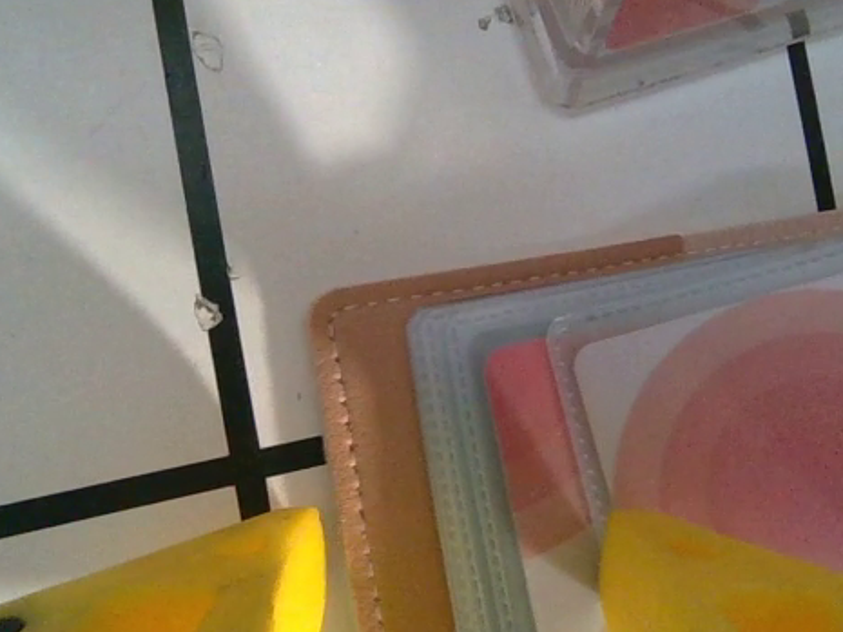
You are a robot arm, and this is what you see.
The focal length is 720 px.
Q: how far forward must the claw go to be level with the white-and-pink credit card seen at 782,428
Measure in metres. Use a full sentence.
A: Ignoring sideways offset, the white-and-pink credit card seen at 782,428 is ahead of the fingertips along the approach axis by 0.012 metres.
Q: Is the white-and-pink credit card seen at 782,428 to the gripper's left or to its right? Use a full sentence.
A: From the hand's current position, the white-and-pink credit card seen at 782,428 is to the right.
